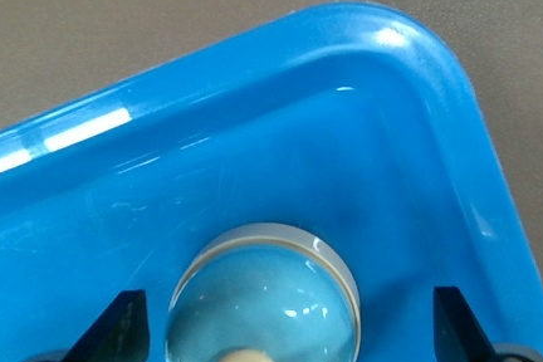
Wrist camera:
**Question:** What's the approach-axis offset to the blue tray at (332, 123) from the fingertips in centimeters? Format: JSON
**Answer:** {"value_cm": 0.6}

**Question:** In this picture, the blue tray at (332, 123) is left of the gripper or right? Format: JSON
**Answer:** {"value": "right"}

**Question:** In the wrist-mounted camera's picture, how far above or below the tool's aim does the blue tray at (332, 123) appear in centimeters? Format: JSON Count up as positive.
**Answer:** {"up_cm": 5.8}

